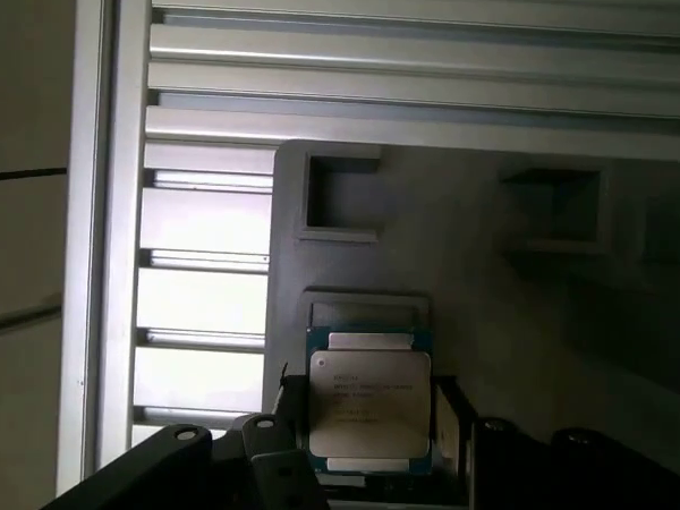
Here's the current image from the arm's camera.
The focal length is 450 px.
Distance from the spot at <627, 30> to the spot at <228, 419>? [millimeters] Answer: Approx. 276 mm
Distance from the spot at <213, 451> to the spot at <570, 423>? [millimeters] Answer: Approx. 185 mm
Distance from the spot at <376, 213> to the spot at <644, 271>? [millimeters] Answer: Approx. 133 mm
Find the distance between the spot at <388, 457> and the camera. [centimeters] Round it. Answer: Approx. 16 cm
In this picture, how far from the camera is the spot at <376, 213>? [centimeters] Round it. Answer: Approx. 21 cm
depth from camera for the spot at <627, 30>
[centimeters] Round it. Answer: Approx. 22 cm
